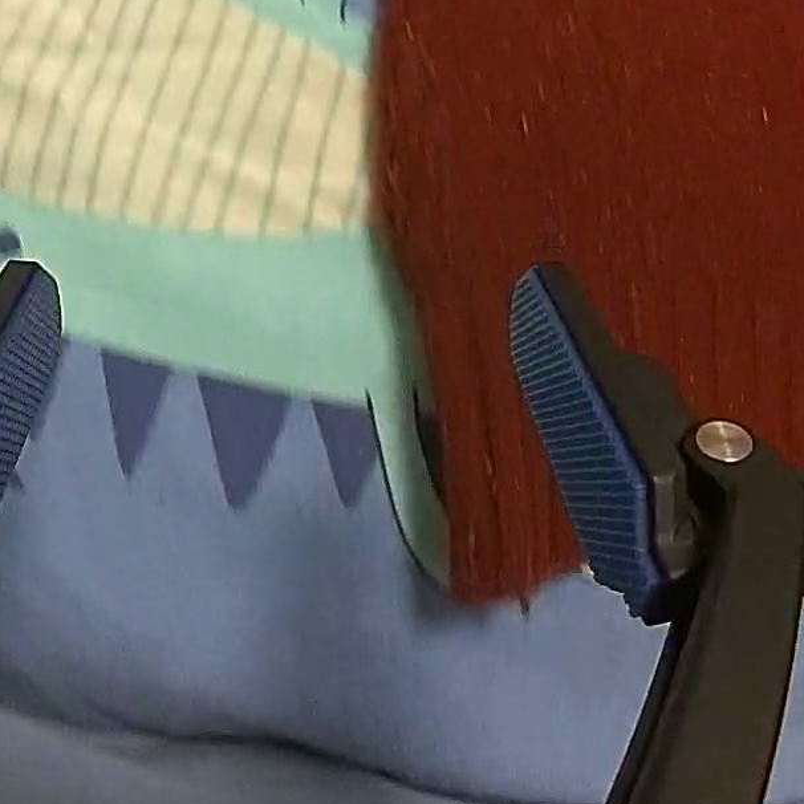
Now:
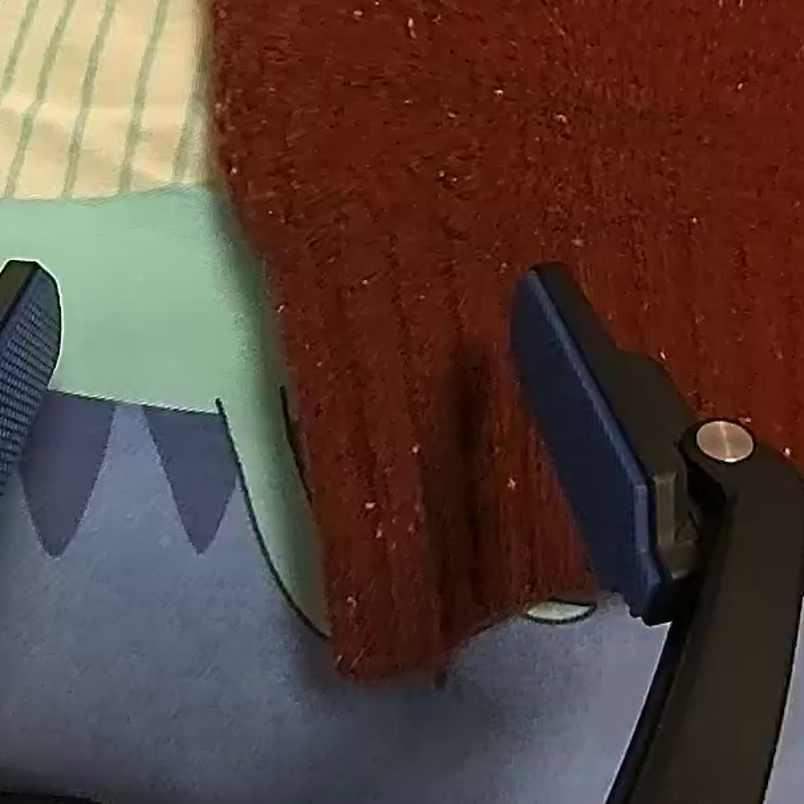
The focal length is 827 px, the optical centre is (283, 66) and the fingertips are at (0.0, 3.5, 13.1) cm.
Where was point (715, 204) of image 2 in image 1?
[737, 275]
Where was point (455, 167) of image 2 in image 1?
[551, 233]
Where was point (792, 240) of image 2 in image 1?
[794, 307]
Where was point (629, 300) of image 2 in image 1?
[669, 343]
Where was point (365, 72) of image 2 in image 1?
[491, 157]
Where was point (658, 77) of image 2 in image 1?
[700, 175]
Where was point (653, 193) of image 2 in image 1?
[691, 262]
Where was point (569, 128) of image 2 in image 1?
[633, 209]
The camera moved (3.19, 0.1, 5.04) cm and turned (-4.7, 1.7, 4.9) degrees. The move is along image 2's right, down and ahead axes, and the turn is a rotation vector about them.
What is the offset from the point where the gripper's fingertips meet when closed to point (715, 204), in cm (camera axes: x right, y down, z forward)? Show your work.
Same point in image 1: (737, 275)
Lens distortion: too large to triangulate
Depth ≈ 15.1 cm
Right of the camera ≈ 8.8 cm
Down from the camera ≈ 2.8 cm
Offset = (right, down, depth) − fingertips = (8.8, 2.8, 15.1) − (0.0, 3.5, 13.1) = (8.8, -0.7, 2.0) cm
If I closed now, would that point be between the fingertips? no
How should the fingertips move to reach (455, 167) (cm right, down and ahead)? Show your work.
Same point in image 1: (551, 233)
Lens distortion: too large to triangulate
Depth ≈ 14.7 cm
Right of the camera = (x − centre x) × depth / focal length = (455 − 283) × 14.7 / 827 = 3.1 cm
Down from the camera = (y − centre y) × depth / focal length = (167 − 66) × 14.7 / 827 = 1.8 cm
Offset = (right, down, depth) − fingertips = (3.1, 1.8, 14.7) − (0.0, 3.5, 13.1) = (3.1, -1.7, 1.6) cm
If I closed now, would that point be between the fingertips? no
